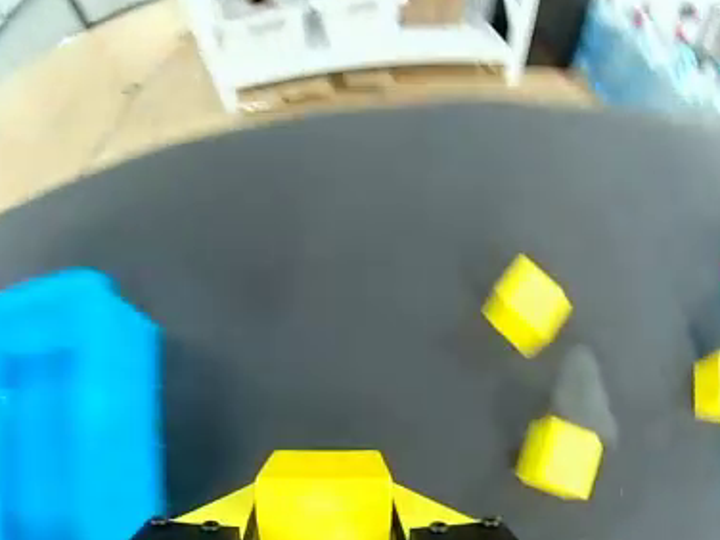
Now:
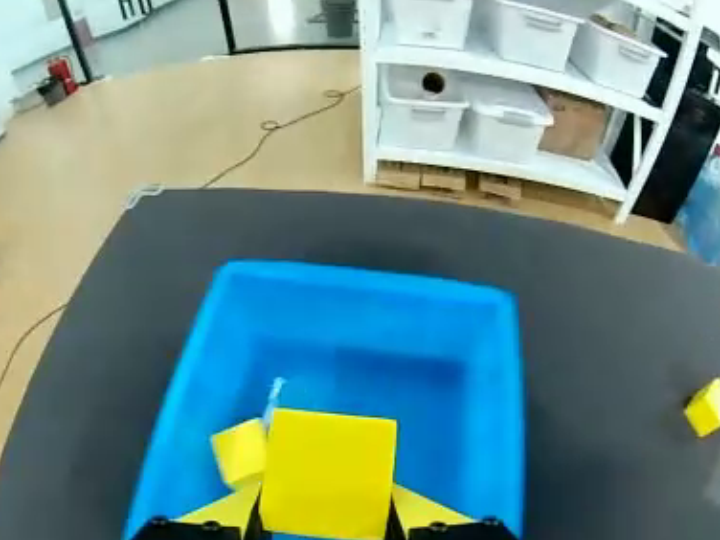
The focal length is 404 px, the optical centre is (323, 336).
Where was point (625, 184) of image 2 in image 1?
[507, 42]
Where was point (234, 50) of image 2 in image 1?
[90, 24]
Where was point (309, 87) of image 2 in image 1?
[164, 35]
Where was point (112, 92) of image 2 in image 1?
out of view
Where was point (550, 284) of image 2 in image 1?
[257, 199]
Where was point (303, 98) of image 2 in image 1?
[160, 48]
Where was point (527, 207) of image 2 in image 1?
[404, 93]
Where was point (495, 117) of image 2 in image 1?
[342, 11]
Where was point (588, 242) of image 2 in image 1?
[327, 125]
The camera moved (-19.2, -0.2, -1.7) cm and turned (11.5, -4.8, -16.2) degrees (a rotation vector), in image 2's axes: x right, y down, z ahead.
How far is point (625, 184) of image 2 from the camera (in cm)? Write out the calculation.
Same point in image 1: (507, 42)
Lens distortion: too large to triangulate
Depth by eye ≈ 128.9 cm
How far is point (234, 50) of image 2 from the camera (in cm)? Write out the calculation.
Same point in image 1: (90, 24)
Lens distortion: too large to triangulate
Depth by eye ≈ 257.5 cm
